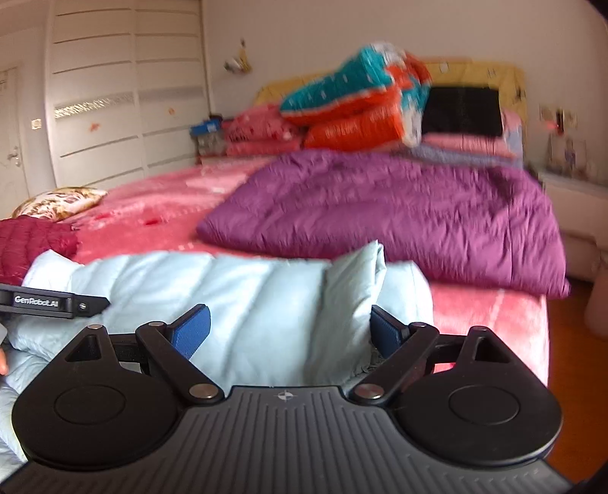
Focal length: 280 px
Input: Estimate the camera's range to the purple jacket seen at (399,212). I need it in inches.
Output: 12.4
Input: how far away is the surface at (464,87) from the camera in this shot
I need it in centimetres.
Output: 97.1
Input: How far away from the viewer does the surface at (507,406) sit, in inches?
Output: 1.6
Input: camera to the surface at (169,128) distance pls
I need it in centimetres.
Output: 235.2
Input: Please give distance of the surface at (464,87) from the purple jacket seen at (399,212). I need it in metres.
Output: 1.148
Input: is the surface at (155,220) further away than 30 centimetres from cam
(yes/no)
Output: yes
